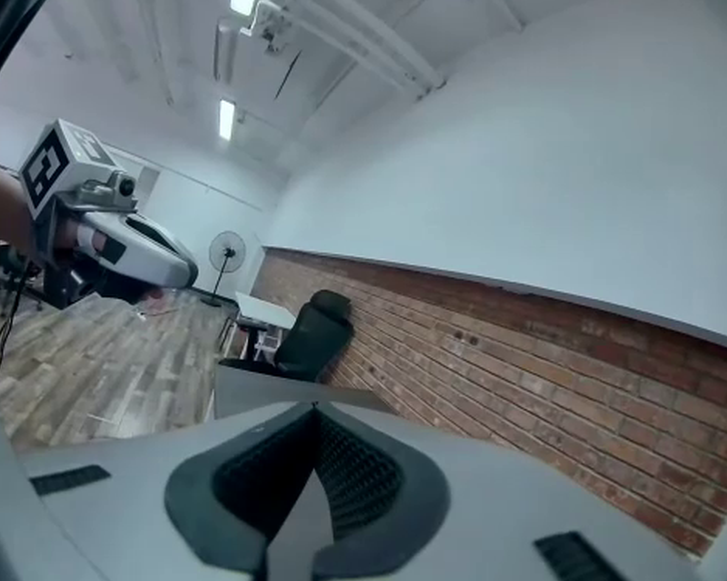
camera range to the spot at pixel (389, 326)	1.3 m
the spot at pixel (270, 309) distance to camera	2.1 m
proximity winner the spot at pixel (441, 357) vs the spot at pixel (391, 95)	the spot at pixel (441, 357)
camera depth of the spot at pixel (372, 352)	1.3 m
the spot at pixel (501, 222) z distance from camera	0.8 m
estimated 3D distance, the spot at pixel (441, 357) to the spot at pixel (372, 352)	0.4 m
